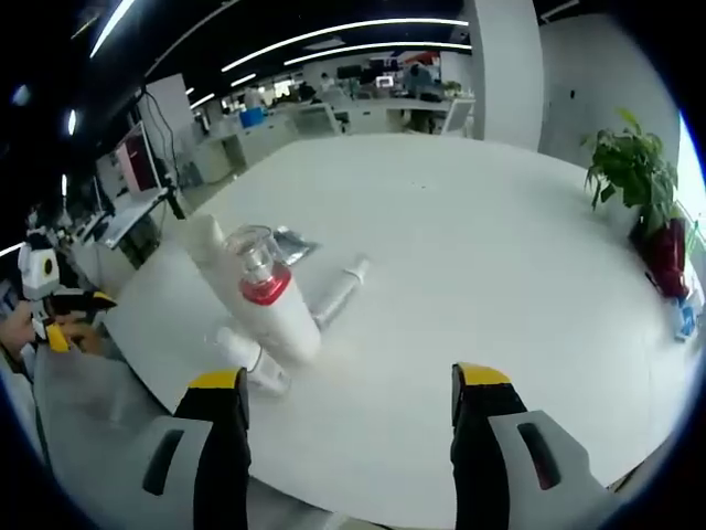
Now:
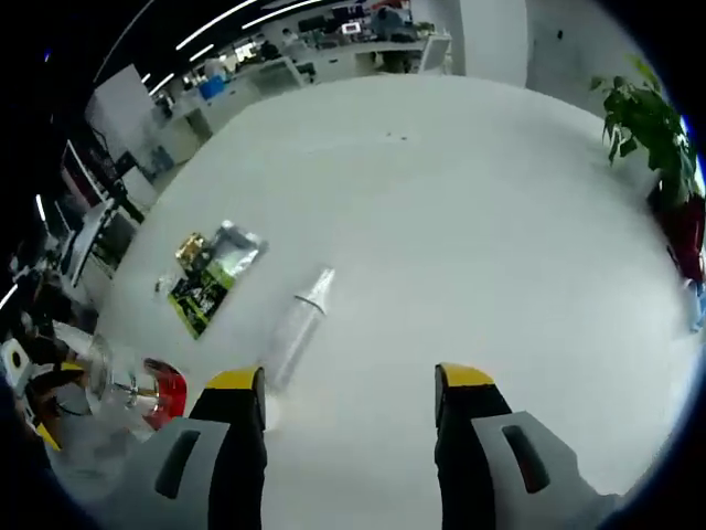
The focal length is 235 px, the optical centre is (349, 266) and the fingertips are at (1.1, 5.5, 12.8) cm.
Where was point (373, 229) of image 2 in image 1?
[399, 243]
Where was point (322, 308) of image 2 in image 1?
[361, 281]
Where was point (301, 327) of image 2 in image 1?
[344, 291]
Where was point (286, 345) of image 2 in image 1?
[328, 303]
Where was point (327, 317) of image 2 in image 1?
[361, 291]
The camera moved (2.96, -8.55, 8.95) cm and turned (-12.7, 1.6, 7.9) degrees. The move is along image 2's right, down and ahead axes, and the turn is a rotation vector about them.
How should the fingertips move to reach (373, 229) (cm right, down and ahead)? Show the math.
In image 1: (399, 243)
Lens distortion: small
With the camera's turn undone = (399, 243) rotated by (12.7, -1.6, -7.9) degrees = (387, 182)
Shift in y = 182 − 229 = -47 px
Pixels from centre = 182 − 266 = -84 px
Depth = (focal length × move down − pixels from centre × move ahead) / shift = (235 × (-8.55) − (-84) × 8.95) / (-47) = (-2009.25 − (-751.8)) / (-47) = -1257.45 / (-47) = 26.8 cm
Right of the camera ≈ 2.8 cm
Down from the camera ≈ -4.4 cm
From the fingertips = (right, down, depth) − fingertips = (2.8, -4.4, 26.8) − (1.1, 5.5, 12.8) = (1.7, -9.9, 14.0) cm
Between the fingers? no
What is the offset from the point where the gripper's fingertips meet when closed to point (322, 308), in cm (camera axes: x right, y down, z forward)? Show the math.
In image 1: (361, 281)
Lens distortion: small
With the camera's turn undone = (361, 281) rotated by (12.7, -1.6, -7.9) degrees = (353, 227)
Shift in y = 227 − 308 = -81 px
Pixels from centre = 227 − 266 = -39 px
Depth = (focal length × move down − pixels from centre × move ahead) / shift = (235 × (-8.55) − (-39) × 8.95) / (-81) = (-2009.25 − (-349.05)) / (-81) = -1660.2 / (-81) = 20.5 cm
Right of the camera = (x − centre x) × depth / focal length = (322 − 349) × 20.5 / 235 = -2.4 cm
Down from the camera = (y − centre y) × depth / focal length = (308 − 266) × 20.5 / 235 = 3.7 cm
From the fingertips = (right, down, depth) − fingertips = (-2.4, 3.7, 20.5) − (1.1, 5.5, 12.8) = (-3.5, -1.8, 7.7) cm
Between the fingers? no
